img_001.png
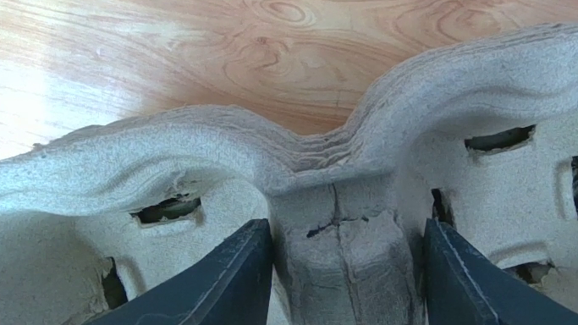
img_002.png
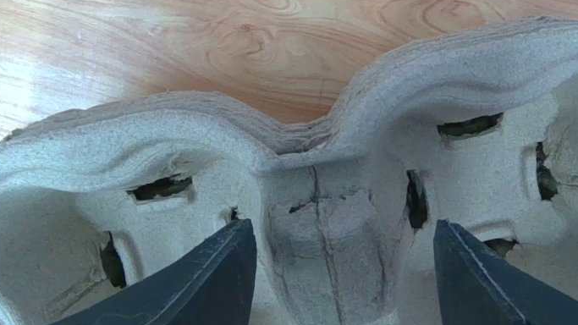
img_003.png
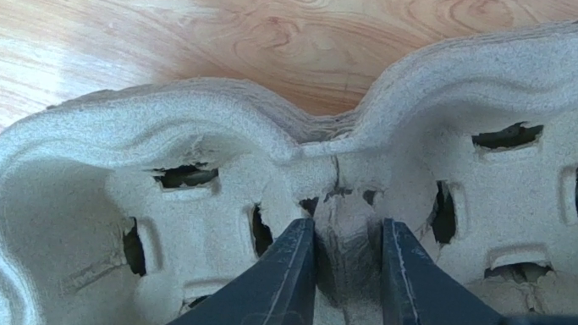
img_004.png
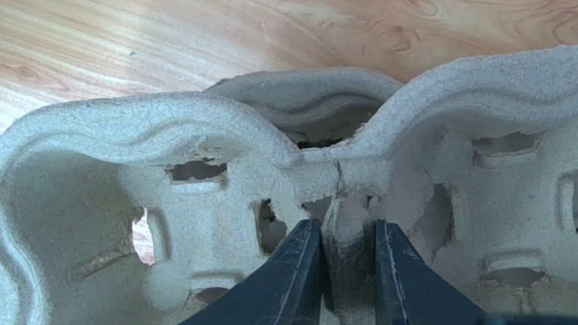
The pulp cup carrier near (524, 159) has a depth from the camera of 7 inches.
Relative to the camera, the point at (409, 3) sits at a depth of 9 inches.
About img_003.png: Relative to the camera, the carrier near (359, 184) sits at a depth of 6 inches.
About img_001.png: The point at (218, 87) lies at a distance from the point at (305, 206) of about 4 inches.
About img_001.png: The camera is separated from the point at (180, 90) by 8 inches.
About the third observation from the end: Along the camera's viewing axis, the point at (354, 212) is 5 inches out.
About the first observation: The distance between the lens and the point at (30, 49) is 8 inches.
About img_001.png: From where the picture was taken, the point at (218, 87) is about 8 inches away.
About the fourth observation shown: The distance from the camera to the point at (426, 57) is 9 inches.
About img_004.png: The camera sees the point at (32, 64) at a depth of 11 inches.
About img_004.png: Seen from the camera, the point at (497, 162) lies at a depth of 7 inches.
